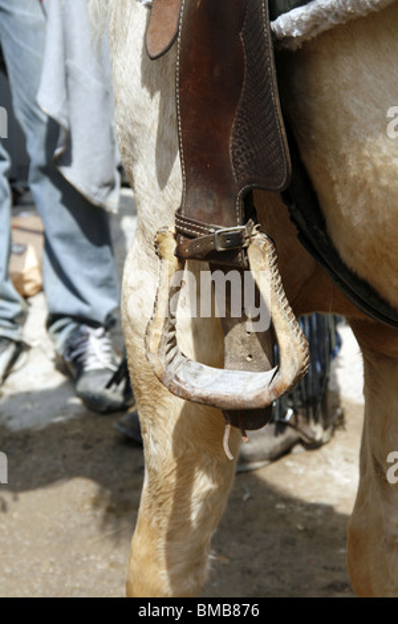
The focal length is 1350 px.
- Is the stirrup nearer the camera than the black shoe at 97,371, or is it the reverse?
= stirrup
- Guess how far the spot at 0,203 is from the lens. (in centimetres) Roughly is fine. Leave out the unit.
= 243
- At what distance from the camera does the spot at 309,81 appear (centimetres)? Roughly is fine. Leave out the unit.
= 119
